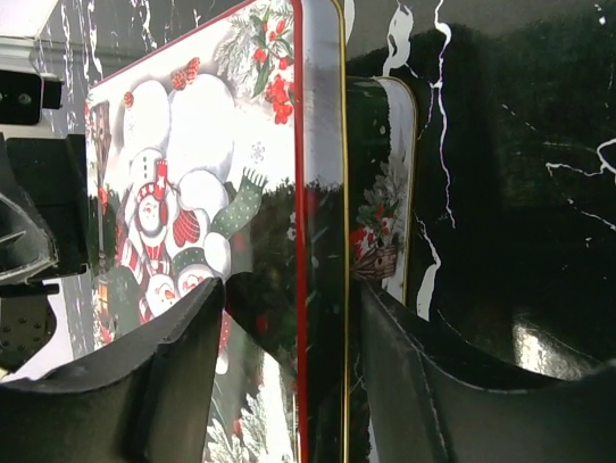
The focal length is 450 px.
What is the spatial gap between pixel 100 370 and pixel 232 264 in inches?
3.05

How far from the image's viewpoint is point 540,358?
5.43 inches

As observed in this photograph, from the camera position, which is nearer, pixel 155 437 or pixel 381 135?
pixel 155 437

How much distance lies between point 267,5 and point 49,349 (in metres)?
0.857

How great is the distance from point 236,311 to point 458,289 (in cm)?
7.7

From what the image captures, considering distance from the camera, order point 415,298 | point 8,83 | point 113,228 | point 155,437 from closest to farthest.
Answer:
point 155,437, point 415,298, point 113,228, point 8,83

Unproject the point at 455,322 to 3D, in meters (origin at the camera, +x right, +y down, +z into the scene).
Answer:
(0.052, 0.032, 0.159)

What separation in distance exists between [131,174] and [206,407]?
12.5 cm

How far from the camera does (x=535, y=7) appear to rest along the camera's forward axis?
124 millimetres

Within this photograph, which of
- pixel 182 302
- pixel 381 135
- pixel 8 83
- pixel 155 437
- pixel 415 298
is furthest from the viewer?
pixel 8 83

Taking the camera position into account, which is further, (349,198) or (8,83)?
(8,83)

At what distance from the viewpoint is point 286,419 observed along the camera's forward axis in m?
0.134

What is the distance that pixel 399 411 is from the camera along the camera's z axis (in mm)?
90

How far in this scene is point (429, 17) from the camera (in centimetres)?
15.0

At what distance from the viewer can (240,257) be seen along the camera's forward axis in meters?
0.146

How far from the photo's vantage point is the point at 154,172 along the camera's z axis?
186 millimetres

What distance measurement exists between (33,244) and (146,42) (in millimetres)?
180

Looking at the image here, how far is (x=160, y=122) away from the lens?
179mm

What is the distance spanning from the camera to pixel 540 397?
0.044m

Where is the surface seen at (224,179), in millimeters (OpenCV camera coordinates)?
(-28, -18, 149)

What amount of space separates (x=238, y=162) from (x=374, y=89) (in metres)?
0.050

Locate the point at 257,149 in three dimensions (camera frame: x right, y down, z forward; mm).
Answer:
(-16, -25, 135)

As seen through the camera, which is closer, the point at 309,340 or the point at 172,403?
the point at 172,403
